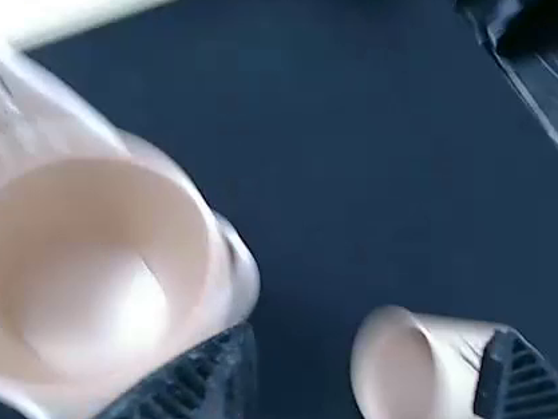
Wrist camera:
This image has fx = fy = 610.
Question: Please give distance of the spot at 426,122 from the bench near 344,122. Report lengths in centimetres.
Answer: roughly 6.2 centimetres

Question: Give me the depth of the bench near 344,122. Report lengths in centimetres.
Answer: I'd estimate 39.8 centimetres.

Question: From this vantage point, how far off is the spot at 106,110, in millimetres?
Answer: 349 millimetres.

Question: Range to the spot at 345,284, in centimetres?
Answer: The depth is 37.4 centimetres.

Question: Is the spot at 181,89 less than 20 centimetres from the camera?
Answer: no

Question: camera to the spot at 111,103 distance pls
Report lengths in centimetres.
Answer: The camera is 35.1 centimetres from the spot at 111,103.

